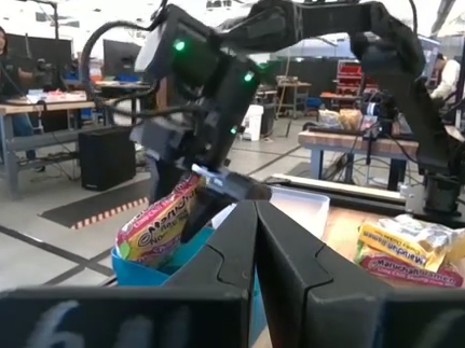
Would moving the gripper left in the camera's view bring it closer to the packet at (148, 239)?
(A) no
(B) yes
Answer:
(B)
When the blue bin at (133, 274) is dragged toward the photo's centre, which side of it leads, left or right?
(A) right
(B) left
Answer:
(A)
